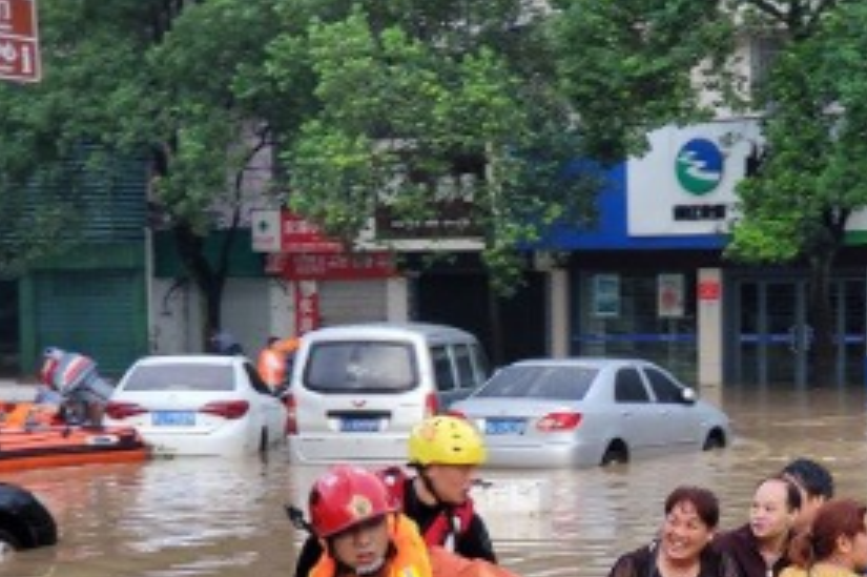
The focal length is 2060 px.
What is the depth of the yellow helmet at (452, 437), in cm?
746.5
